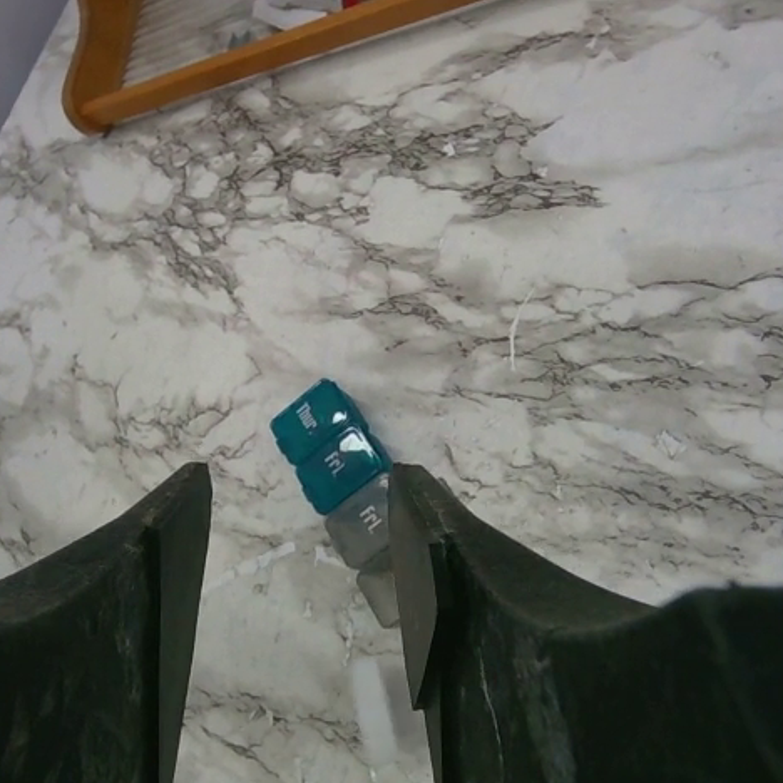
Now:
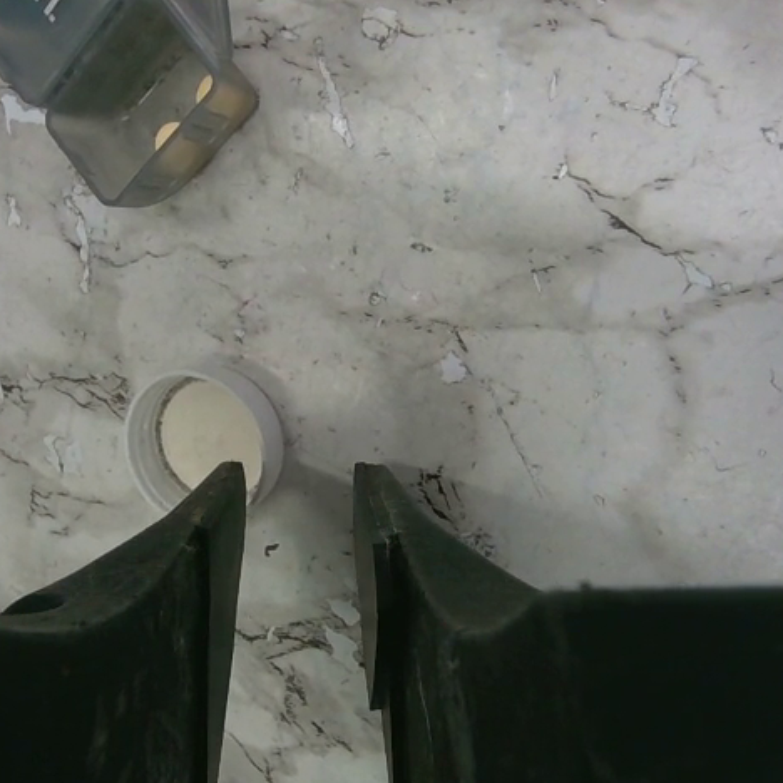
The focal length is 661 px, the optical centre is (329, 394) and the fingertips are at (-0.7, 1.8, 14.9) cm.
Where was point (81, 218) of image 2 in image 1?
[350, 622]
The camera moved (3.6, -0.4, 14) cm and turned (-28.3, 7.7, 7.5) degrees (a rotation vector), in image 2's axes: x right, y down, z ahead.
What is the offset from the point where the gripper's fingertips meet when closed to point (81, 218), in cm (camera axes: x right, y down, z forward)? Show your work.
Match in image 1: (350, 622)
Lens distortion: small
Corrected for the turn = (350, 622) rotated by (28.3, -7.7, -7.5) degrees = (268, 288)
Disparity in x = 268 - 81 = 187 px
Pixels from centre = 268 - 329 = -61 px
Depth = (focal length × move right - pixels from centre × move ahead) / disparity = (661 × 3.6 - (-61) × 14) / 187 = (2379.6 - (-854)) / 187 = 3233.6 / 187 = 17.3 cm
Right of the camera = (x - centre x) × depth / focal length = (81 - 329) × 17.3 / 661 = -6.5 cm
Down from the camera = (y - centre y) × depth / focal length = (218 - 394) × 17.3 / 661 = -4.6 cm
Offset = (right, down, depth) - fingertips = (-6.5, -4.6, 17.3) - (-0.7, 1.8, 14.9) = (-5.8, -6.4, 2.4) cm
Between the fingers? no
